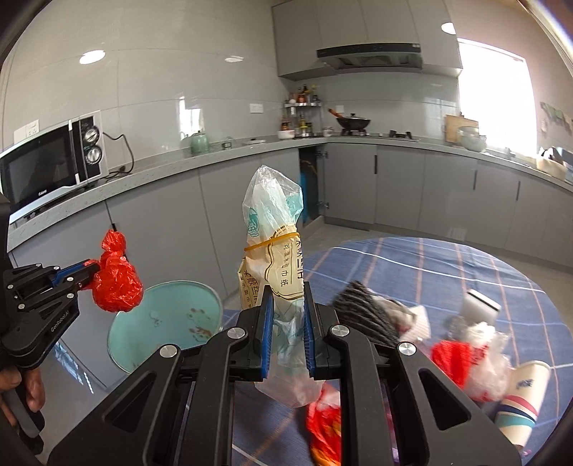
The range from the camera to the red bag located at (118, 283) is 6.3 in.
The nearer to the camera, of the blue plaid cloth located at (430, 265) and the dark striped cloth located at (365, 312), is the dark striped cloth.
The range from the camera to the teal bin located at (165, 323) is 15.6 in.
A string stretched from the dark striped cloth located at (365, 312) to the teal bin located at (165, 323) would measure 16.1 in.
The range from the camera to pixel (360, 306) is 7.0 in.
